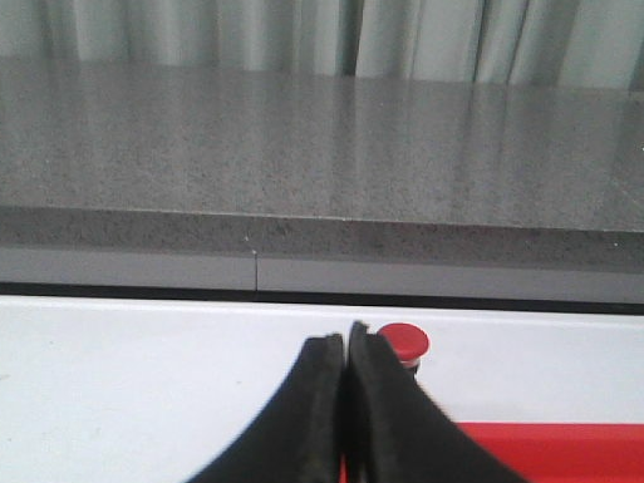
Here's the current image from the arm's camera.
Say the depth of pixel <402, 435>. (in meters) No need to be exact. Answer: It's 0.08 meters away.
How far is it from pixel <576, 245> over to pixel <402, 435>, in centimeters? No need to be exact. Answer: About 54 centimeters, straight-line.
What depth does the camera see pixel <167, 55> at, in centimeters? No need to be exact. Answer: Somewhere near 106 centimeters.
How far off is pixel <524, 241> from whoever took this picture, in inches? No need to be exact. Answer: About 22 inches from the camera.
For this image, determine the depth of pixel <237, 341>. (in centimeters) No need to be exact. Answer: Approximately 55 centimeters.
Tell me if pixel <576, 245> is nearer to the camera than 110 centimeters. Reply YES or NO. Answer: YES
